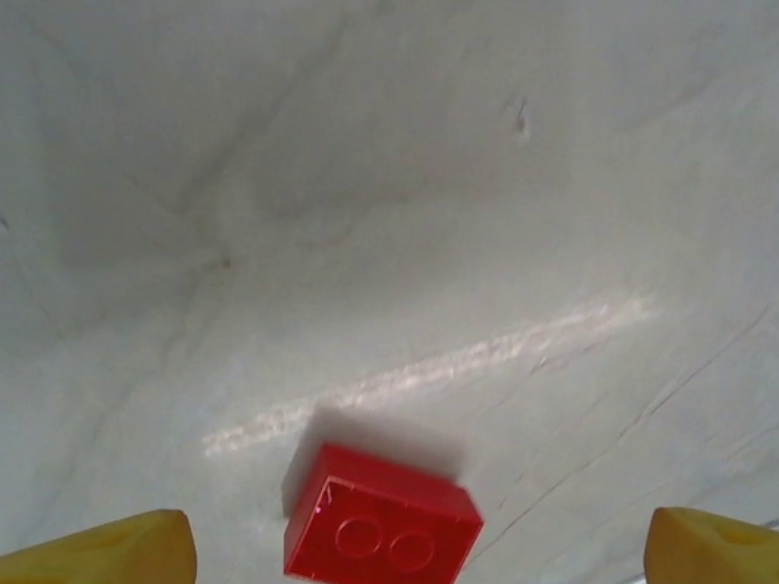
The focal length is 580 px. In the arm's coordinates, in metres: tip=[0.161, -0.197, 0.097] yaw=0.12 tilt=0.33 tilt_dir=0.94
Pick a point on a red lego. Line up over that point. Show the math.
Red lego: at (379, 527)
Spot straight below the gripper: (353, 385)
Offset right in the picture ≈ 0.004 m
Offset up in the picture ≈ -0.034 m
Picture right, in the arm's axes = (cos(yaw), sin(yaw)) = (cos(0.12), sin(0.12)) = (0.993, 0.120)
Picture up, in the arm's axes = (-sin(yaw), cos(yaw)) = (-0.120, 0.993)
Move = offset right × picture right + offset up × picture up = 0.004 × (0.993, 0.120) + (-0.034) × (-0.120, 0.993) = (0.008, -0.033) m
Target = tip + move = (0.161, -0.197) + (0.008, -0.033) = (0.169, -0.230) m
Length of the move = √(0.008² + (-0.033)²) = 0.034 m
Lined up before the move (within 0.02 m)? 0.034 ≥ 0.02, so no
